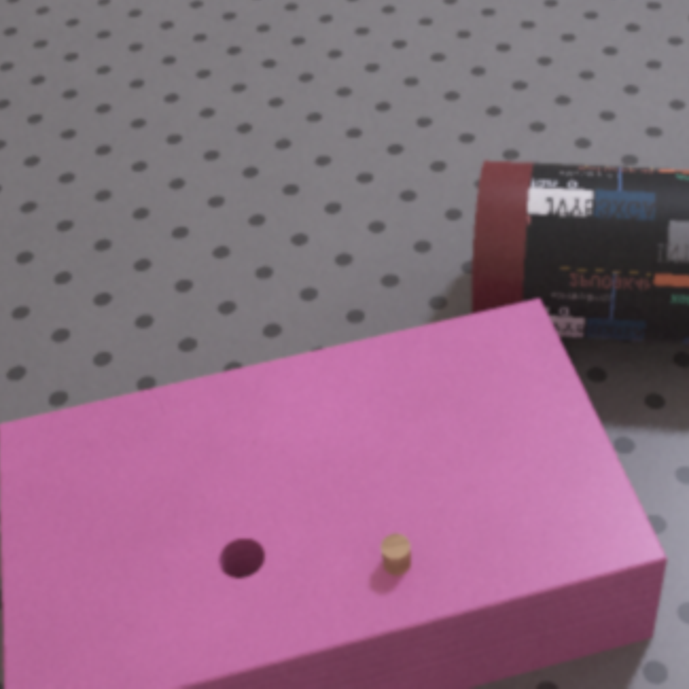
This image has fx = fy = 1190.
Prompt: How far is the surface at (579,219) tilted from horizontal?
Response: 26 deg

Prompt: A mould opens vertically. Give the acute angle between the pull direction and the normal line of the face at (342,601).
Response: 0 deg

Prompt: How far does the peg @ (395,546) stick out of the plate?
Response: 0.007 meters

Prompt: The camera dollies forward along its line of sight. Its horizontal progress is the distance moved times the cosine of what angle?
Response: 48 deg

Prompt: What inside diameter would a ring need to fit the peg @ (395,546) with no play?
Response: 0.007 meters

